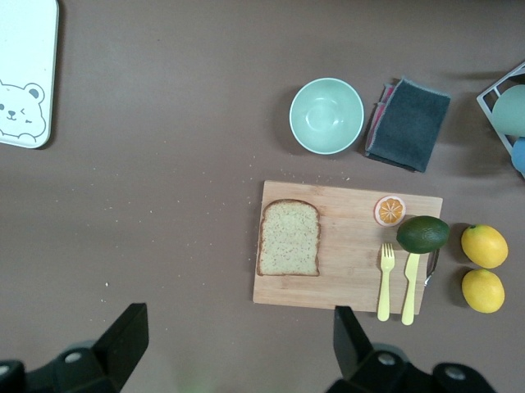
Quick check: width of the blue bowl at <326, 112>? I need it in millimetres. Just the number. 118
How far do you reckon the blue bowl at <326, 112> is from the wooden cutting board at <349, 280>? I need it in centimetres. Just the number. 31.3
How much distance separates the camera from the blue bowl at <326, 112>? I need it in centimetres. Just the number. 54.1
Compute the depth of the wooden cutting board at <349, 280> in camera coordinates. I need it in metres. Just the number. 0.600
